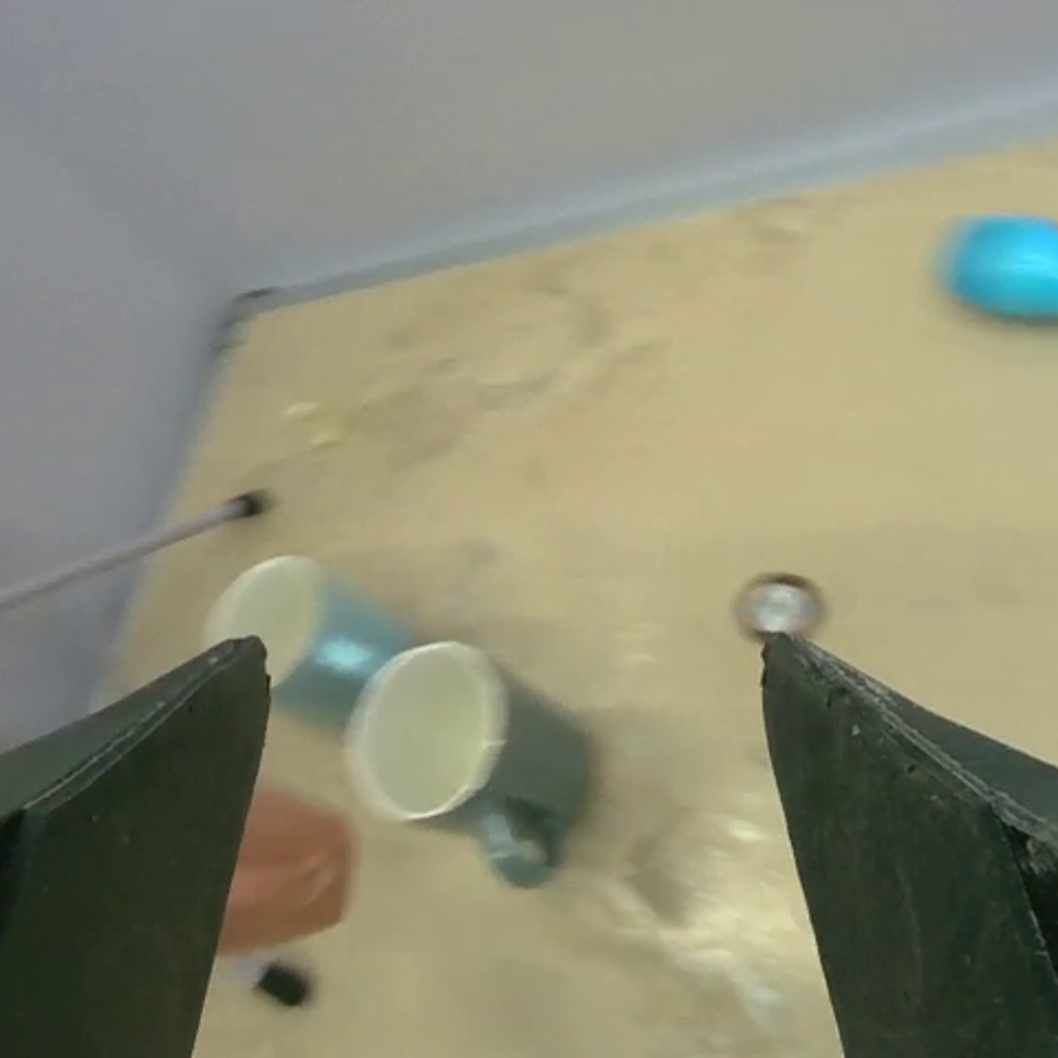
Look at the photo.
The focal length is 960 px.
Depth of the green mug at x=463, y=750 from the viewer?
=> Somewhere near 44 centimetres.
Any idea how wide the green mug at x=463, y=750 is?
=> I'd say 7 centimetres.
